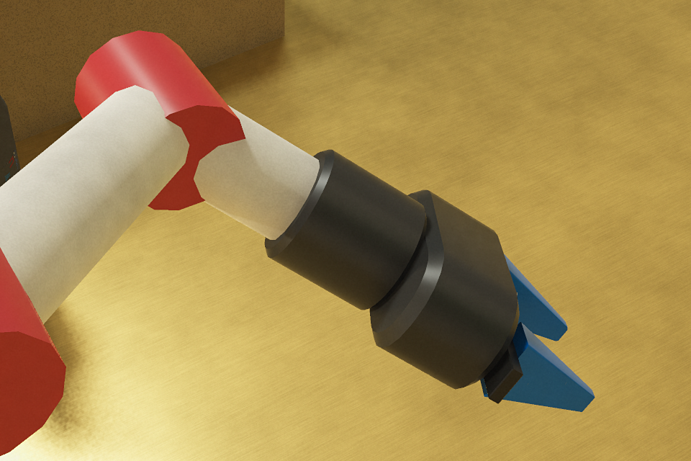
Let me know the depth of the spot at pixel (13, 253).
The spot at pixel (13, 253) sits about 35.0 cm away.

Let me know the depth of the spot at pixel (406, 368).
The spot at pixel (406, 368) sits about 70.0 cm away.

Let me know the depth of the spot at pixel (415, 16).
The spot at pixel (415, 16) sits about 96.7 cm away.

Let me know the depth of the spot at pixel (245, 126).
The spot at pixel (245, 126) sits about 50.5 cm away.

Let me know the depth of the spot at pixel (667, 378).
The spot at pixel (667, 378) sits about 70.2 cm away.

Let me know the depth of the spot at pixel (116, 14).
The spot at pixel (116, 14) sits about 82.2 cm away.

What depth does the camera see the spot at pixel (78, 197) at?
39.2 cm.

